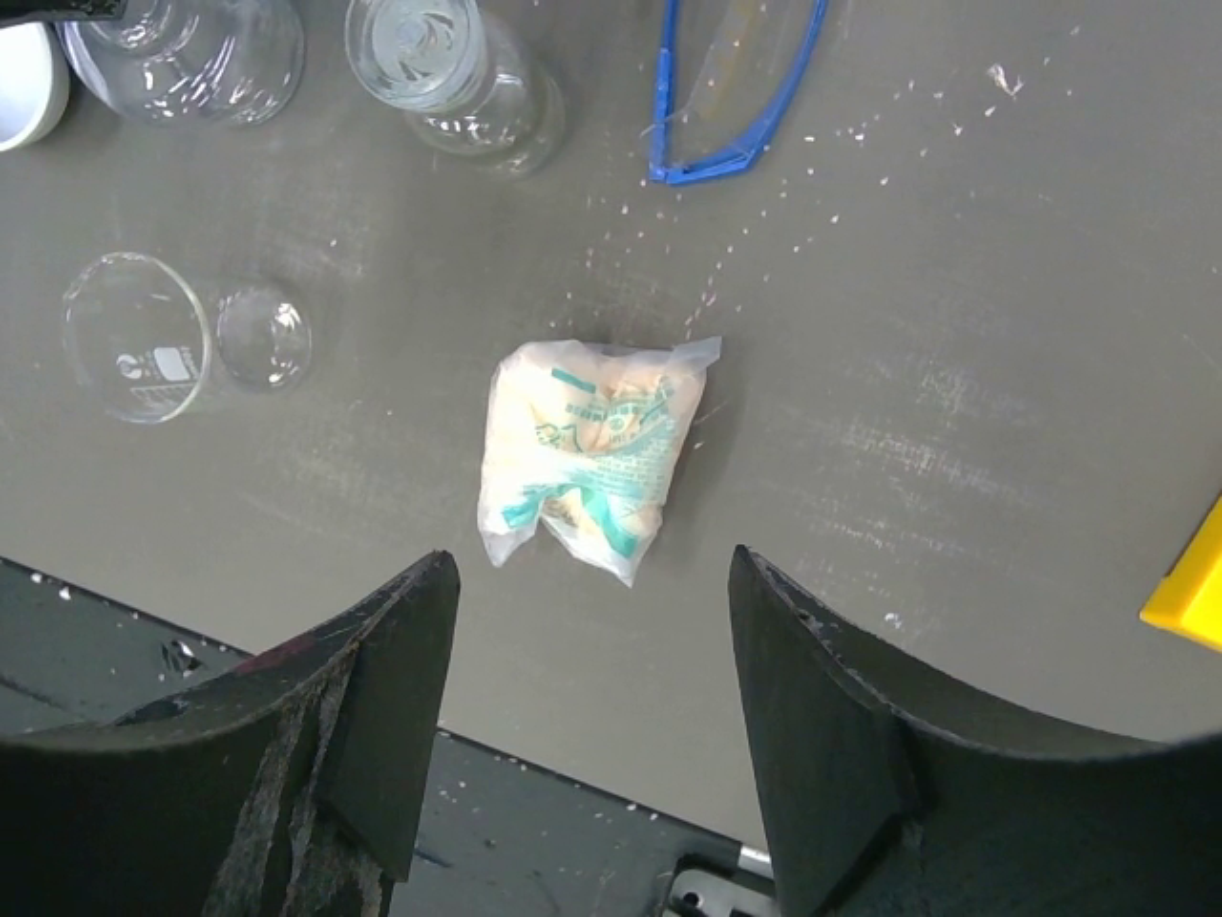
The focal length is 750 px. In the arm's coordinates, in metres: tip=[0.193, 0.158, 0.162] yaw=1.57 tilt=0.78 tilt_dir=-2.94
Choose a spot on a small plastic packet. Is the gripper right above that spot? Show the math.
Small plastic packet: pixel (589, 455)
Where the gripper would land: (658, 485)
Offset right in the picture ≈ -0.025 m
Offset up in the picture ≈ 0.010 m
Picture right, in the arm's axes = (cos(yaw), sin(yaw)) = (cos(1.57), sin(1.57)) = (0.001, 1.000)
Picture up, in the arm's axes = (-sin(yaw), cos(yaw)) = (-1.000, 0.001)
Move = offset right × picture right + offset up × picture up = -0.025 × (0.001, 1.000) + 0.010 × (-1.000, 0.001) = (-0.010, -0.025) m
New position = tip + move = (0.193, 0.158) + (-0.010, -0.025) = (0.183, 0.133) m
Distance to move = √((-0.010)² + (-0.025)²) = 0.027 m
Lined up (within 0.02 m)? 0.027 ≥ 0.02, so no
